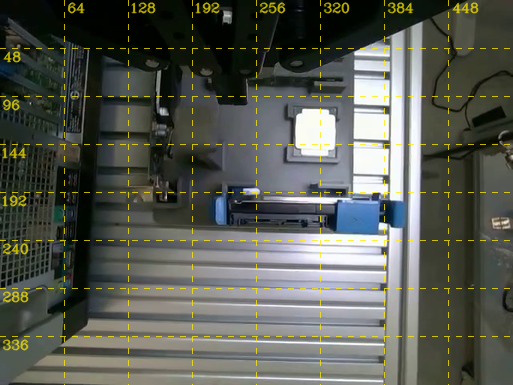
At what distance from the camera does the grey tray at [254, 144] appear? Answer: I'd estimate 0.343 m.
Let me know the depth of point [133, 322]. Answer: Close to 0.344 m.
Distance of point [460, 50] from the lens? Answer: 1.206 m, roughly.
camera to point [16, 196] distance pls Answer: I'd say 0.243 m.
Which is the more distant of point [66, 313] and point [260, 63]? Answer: Point [66, 313] is further away.
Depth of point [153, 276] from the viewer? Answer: It's roughly 0.346 m from the lens.
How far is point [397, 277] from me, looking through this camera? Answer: The depth is 0.352 m.
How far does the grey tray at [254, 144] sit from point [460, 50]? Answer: I get 1.265 m.
